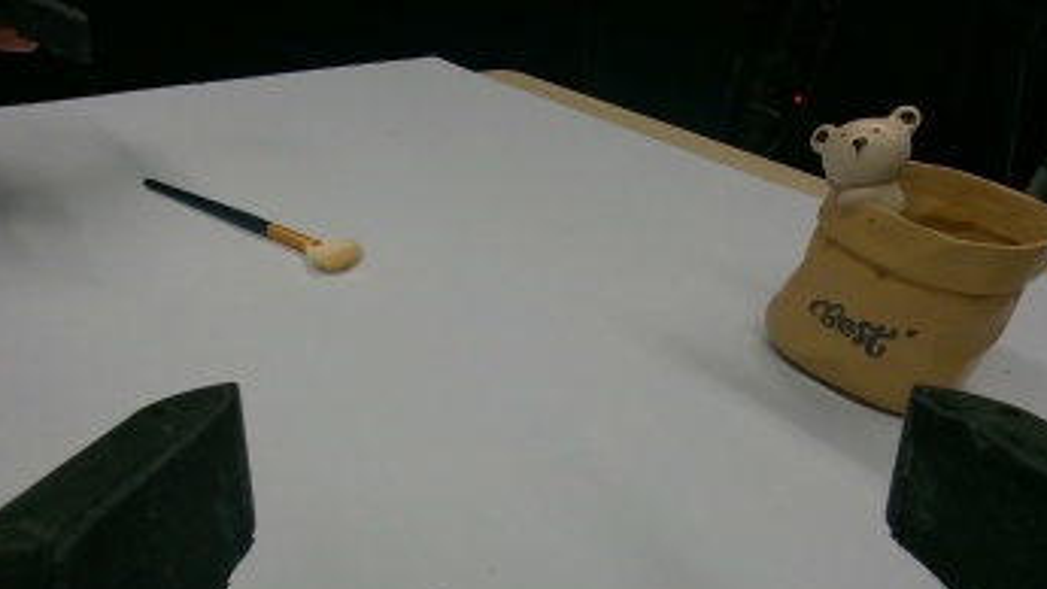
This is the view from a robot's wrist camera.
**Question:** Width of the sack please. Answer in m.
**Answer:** 0.073 m.

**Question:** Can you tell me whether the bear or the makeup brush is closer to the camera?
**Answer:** The bear.

